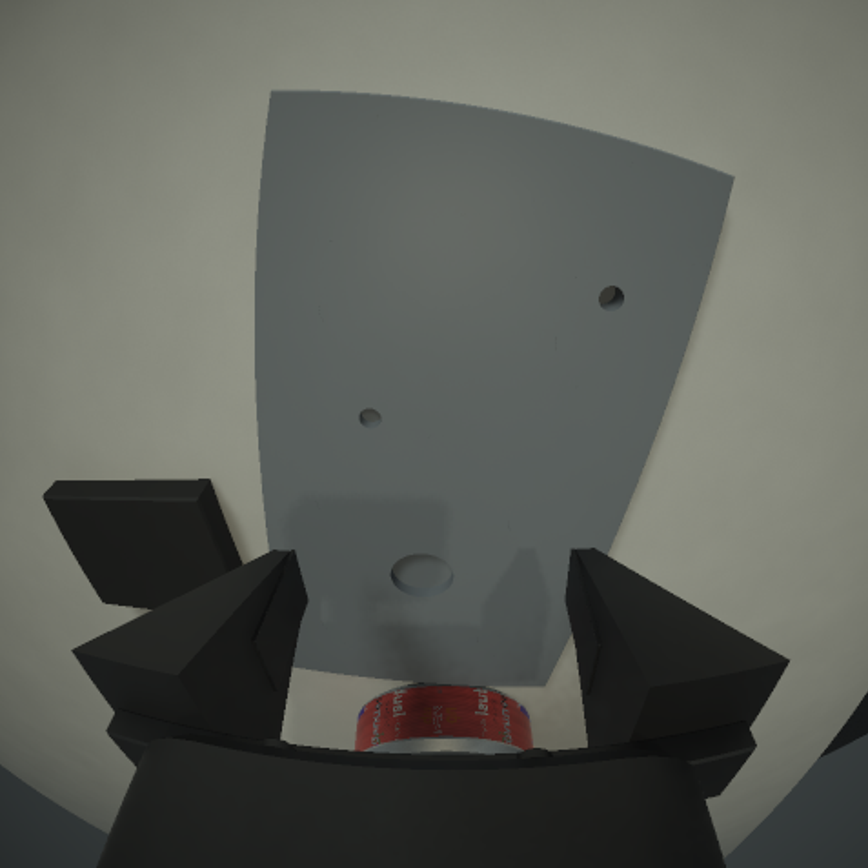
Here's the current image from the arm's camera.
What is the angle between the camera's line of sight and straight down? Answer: 30°
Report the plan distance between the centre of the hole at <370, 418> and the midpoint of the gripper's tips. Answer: 3 centimeters
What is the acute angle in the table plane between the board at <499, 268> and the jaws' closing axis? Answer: 80°
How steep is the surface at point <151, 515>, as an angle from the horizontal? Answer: 0°
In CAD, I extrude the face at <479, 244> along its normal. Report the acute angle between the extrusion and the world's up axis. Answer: 0°
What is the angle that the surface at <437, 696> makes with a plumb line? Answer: 0°
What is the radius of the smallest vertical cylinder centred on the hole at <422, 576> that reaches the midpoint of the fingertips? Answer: 3 centimeters
